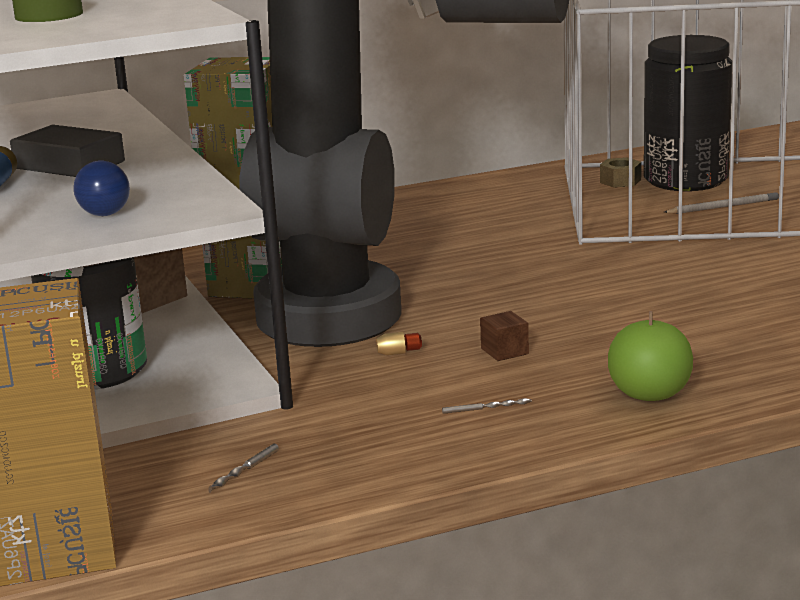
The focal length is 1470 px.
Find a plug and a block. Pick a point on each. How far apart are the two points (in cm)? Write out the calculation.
Plug: pixel (398, 343), depth ≈ 116.3 cm
Block: pixel (66, 149), depth ≈ 114.9 cm
Gap in the image plane ≈ 30.2 cm
Depth gap = 116.3 - 114.9 = 1.4 cm
Total distance = √(gap in the image plane² + depth gap²) = √(30.2² + 1.4²) = 30.2 cm
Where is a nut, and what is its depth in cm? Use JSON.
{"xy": [619, 172], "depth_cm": 154.1}
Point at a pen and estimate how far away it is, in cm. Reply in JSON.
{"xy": [725, 203], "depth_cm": 146.3}
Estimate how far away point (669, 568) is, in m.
2.05
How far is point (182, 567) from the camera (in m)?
0.91
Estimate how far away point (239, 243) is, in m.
1.28
